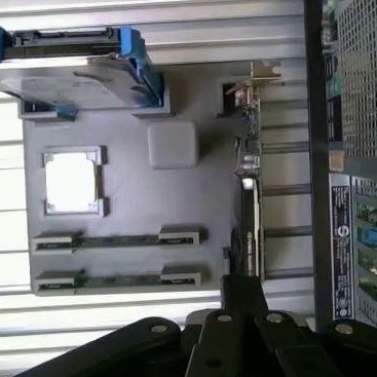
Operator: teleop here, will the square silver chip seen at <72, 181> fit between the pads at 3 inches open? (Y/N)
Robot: Y
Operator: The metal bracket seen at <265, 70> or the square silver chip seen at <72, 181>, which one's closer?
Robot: The metal bracket
